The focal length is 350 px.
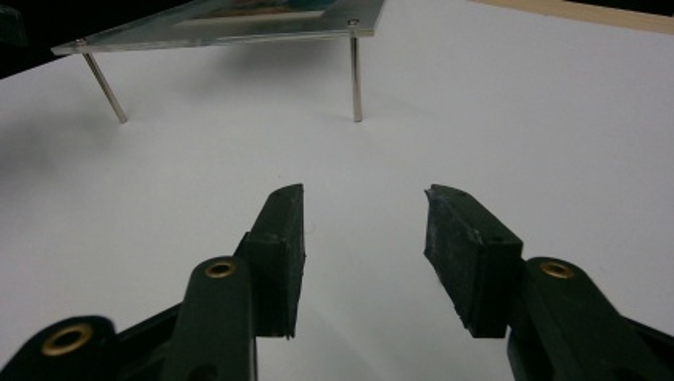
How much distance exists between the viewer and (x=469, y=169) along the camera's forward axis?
21.6 centimetres

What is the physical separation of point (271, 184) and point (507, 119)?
0.565 ft

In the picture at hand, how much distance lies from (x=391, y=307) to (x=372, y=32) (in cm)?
16.2

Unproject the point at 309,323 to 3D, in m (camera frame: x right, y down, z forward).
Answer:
(-0.013, 0.062, 0.160)

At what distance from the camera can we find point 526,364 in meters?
0.067

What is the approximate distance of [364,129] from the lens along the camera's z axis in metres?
0.257

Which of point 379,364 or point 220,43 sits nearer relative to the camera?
point 379,364

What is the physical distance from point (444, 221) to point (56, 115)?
39.3 centimetres

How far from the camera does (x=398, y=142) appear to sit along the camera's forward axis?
0.794 feet

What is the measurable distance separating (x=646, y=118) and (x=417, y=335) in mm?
218

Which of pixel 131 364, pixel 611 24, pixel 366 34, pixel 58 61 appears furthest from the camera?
pixel 58 61

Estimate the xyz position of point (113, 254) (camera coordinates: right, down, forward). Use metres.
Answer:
(-0.131, 0.038, 0.202)

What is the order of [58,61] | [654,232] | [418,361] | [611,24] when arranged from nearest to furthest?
[418,361] → [654,232] → [611,24] → [58,61]

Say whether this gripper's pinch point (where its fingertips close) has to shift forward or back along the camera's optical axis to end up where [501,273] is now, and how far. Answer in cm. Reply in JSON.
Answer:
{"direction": "back", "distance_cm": 4.0}

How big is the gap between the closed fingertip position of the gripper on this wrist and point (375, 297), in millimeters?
70

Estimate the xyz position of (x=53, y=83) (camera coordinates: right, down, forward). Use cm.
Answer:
(-31.9, -12.0, 38.6)

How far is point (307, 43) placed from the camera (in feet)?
1.234

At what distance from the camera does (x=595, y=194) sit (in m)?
0.191

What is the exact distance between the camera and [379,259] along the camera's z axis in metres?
0.179

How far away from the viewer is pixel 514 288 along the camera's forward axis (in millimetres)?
73

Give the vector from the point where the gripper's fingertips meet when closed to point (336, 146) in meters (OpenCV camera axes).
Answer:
(-0.009, -0.037, 0.134)

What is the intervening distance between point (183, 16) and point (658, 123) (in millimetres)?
384

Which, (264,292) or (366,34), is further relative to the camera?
(366,34)

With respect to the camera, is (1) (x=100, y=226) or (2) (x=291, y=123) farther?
(2) (x=291, y=123)

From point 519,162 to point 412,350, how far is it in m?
0.136

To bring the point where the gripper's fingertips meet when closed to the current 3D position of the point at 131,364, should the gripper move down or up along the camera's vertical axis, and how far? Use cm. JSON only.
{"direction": "down", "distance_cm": 2.5}

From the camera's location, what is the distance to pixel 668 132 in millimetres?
216
